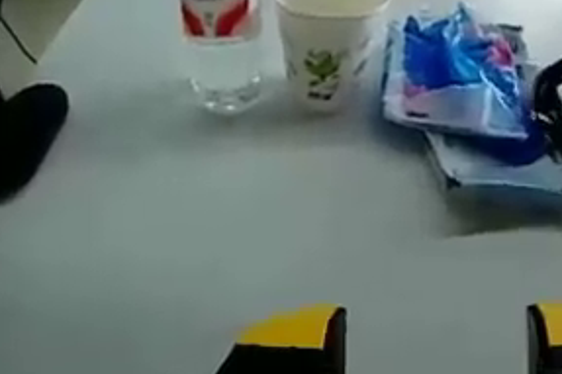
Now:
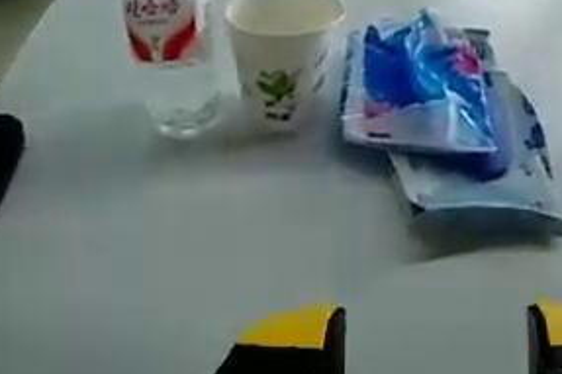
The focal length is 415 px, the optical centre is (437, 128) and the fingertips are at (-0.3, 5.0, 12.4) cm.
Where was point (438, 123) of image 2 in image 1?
[474, 106]
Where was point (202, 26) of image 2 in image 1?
[254, 6]
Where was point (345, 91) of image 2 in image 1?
[386, 74]
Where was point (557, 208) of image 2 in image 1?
out of view
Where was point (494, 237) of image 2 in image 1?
[524, 216]
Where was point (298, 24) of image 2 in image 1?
[346, 8]
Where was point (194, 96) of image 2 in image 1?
[239, 74]
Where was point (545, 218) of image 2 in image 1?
out of view
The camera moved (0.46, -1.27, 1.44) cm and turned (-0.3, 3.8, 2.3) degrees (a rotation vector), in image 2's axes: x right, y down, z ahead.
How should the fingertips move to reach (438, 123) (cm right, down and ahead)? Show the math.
Match in image 1: (474, 106)
Lens distortion: small
With the camera's turn undone = (474, 106) rotated by (0.3, -3.8, -2.3) degrees = (445, 103)
Shift in y = 103 - 123 = -20 px
Pixels from centre = 103 - 128 = -25 px
Depth = (focal length * move down - pixels from centre * move ahead) / shift = (415 * (-1.27) - (-25) * 1.44) / (-20) = (-527.05 - (-36)) / (-20) = -491.05 / (-20) = 24.6 cm
Right of the camera = (x - centre x) * depth / focal length = (438 - 437) * 24.6 / 415 = 0.1 cm
Down from the camera = (y - centre y) * depth / focal length = (123 - 128) * 24.6 / 415 = -0.3 cm
From the fingertips = (right, down, depth) - fingertips = (0.1, -0.3, 24.6) - (-0.3, 5.0, 12.4) = (0.4, -5.3, 12.2) cm
Between the fingers? no
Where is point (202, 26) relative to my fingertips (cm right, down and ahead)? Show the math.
Match in image 1: (254, 6)
Lens distortion: large, but it has little effect on this depth
With the camera's turn undone = (254, 6) rotated by (0.3, -3.8, -2.3) degrees = (215, 8)
Shift in y = 8 - 26 = -18 px
Pixels from centre = 8 - 128 = -120 px
Depth = (focal length * move down - pixels from centre * move ahead) / shift = (415 * (-1.27) - (-120) * 1.44) / (-18) = (-527.05 - (-172.8)) / (-18) = -354.25 / (-18) = 19.7 cm
Right of the camera ≈ -12.9 cm
Down from the camera ≈ -5.6 cm
From the fingertips = (right, down, depth) - fingertips = (-12.9, -5.6, 19.7) - (-0.3, 5.0, 12.4) = (-12.6, -10.6, 7.3) cm
Between the fingers? no
